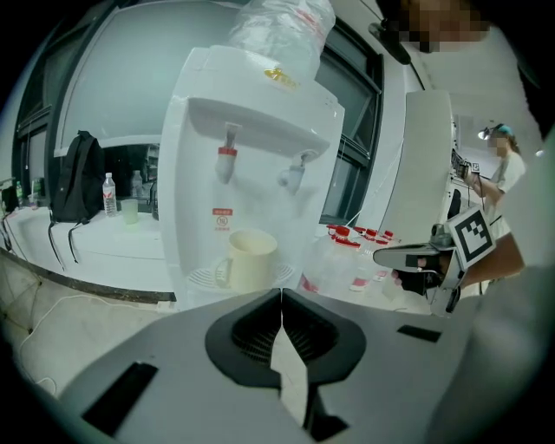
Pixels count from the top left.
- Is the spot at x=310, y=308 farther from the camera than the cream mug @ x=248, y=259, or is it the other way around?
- the cream mug @ x=248, y=259
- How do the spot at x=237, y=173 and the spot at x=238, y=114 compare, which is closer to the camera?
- the spot at x=238, y=114
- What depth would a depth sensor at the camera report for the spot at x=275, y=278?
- 26.1cm
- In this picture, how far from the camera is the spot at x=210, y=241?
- 22.4cm
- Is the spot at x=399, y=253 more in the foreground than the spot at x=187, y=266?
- yes
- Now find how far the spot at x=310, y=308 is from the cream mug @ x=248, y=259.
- 12.0cm
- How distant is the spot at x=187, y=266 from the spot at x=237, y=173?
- 18.8cm
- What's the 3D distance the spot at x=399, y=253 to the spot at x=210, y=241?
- 32.0cm
